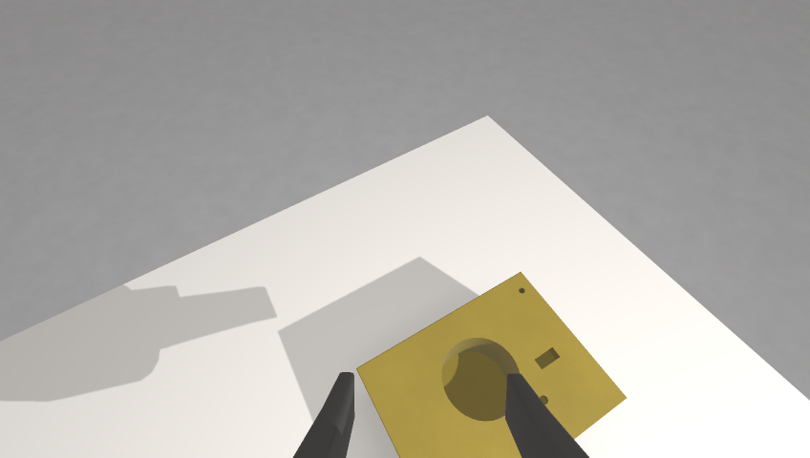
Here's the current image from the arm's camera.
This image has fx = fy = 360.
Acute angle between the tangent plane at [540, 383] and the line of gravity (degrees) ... 90 deg
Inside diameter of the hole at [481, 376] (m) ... 0.045 m
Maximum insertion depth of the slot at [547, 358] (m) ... 0.007 m
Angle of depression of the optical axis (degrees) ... 57 deg
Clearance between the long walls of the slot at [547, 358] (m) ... 0.007 m
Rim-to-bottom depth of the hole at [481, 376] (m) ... 0.032 m
